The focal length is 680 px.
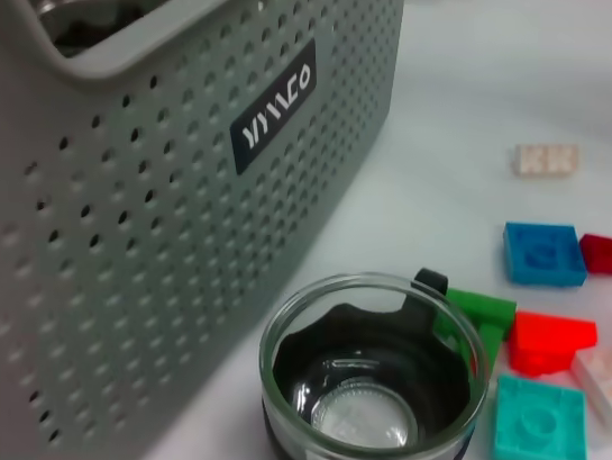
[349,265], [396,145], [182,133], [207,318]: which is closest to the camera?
[182,133]

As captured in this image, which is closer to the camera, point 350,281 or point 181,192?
point 181,192

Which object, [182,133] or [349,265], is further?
[349,265]

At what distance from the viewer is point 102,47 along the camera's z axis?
154 mm

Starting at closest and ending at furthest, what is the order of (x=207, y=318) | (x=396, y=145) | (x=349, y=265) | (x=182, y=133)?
(x=182, y=133) < (x=207, y=318) < (x=349, y=265) < (x=396, y=145)

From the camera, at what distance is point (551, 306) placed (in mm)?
304

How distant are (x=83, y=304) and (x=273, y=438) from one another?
0.083 m

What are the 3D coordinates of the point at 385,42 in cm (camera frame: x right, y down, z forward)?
(3.9, -9.2, 33.6)

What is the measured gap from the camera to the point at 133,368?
21.4 centimetres

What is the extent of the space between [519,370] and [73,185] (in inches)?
7.65

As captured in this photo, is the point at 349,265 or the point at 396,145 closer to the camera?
the point at 349,265

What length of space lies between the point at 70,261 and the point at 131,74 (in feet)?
0.160

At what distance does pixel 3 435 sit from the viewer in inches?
6.87

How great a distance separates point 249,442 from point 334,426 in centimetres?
3.2

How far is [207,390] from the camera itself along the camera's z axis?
273 mm

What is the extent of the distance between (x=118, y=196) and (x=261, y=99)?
66 mm

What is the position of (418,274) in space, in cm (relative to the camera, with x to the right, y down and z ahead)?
(4.4, 1.8, 27.0)

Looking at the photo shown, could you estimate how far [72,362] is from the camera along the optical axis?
18.7 centimetres

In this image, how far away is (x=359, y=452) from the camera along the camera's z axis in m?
0.202

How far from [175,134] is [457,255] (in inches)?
7.06

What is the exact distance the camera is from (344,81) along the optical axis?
0.290 meters

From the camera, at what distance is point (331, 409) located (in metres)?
0.265

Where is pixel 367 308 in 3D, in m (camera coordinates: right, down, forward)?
(0.024, 0.030, 0.261)
